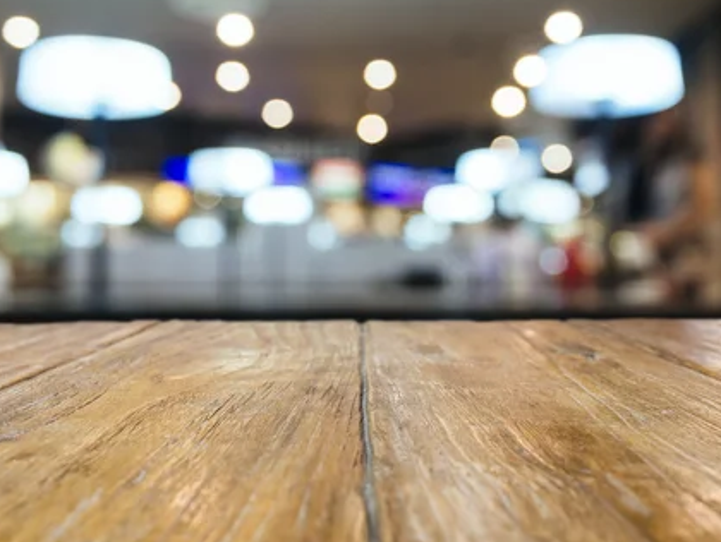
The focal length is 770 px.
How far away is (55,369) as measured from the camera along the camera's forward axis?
2.53 feet

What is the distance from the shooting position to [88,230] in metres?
5.95

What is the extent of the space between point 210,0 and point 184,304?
2.36 m

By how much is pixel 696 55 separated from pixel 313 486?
706 centimetres

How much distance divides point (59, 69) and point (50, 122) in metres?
7.64

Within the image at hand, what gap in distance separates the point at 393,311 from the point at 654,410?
125 inches

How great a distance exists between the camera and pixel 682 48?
674 cm

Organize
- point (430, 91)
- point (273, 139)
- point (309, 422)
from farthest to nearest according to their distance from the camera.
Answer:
point (273, 139)
point (430, 91)
point (309, 422)

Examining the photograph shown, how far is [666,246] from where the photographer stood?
5.60 m

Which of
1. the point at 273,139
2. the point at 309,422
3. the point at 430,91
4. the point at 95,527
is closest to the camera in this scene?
the point at 95,527

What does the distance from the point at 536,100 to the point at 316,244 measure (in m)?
2.63

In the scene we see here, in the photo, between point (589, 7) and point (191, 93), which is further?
point (191, 93)

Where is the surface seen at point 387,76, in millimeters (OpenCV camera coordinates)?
(258, -1892, 7564)

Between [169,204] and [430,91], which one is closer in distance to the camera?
[430,91]

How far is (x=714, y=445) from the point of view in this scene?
48cm

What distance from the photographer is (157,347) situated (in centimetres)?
93

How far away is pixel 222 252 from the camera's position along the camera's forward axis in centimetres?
552

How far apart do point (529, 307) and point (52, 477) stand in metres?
4.28

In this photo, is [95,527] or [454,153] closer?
[95,527]

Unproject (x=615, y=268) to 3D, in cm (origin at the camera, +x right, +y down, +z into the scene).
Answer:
(217, -2, 663)

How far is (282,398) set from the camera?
2.03 feet

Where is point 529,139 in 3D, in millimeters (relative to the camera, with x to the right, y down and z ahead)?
(2337, -1813, 10766)

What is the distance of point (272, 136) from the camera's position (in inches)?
402
